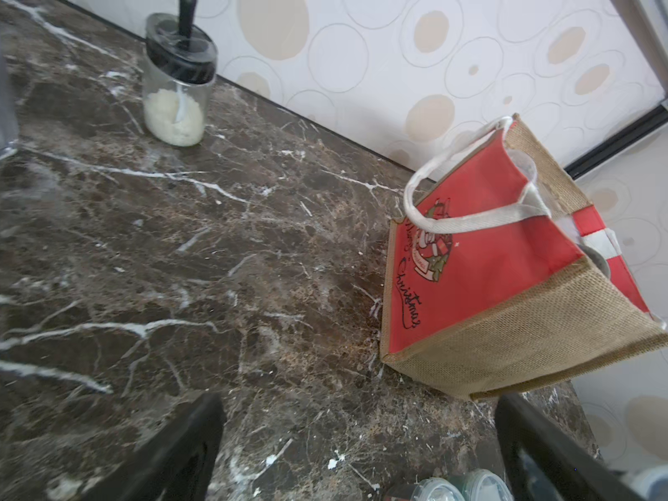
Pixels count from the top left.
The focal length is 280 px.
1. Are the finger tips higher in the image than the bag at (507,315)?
No.
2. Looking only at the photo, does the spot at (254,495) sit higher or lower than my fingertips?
Lower.
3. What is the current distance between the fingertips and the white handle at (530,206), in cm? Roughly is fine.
23 centimetres.
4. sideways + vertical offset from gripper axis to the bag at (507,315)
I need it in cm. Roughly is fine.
Right: 14 centimetres / down: 8 centimetres.
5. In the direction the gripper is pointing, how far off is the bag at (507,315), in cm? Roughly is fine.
15 centimetres.
